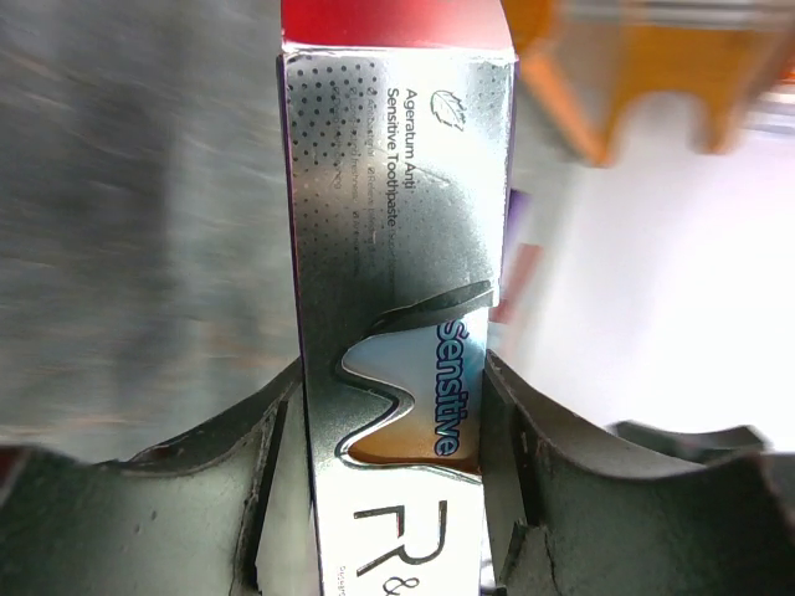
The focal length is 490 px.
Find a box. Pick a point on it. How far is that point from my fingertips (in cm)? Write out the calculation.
Where the fingertips would meet: at (399, 360), depth ≈ 14.9 cm
Box: at (399, 87), depth ≈ 9.1 cm
Forward = object depth - fingertip depth = 9.1 - 14.9 = -5.8 cm
Right of the fingertips ≈ 0.1 cm
Down from the fingertips ≈ -5.9 cm
Distance = sqrt(forward^2 + right^2 + down^2) = sqrt((-5.8)^2 + 0.1^2 + (-5.9)^2) = 8.3 cm
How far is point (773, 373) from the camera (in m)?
0.662
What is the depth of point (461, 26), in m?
0.090
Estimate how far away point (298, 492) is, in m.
0.108
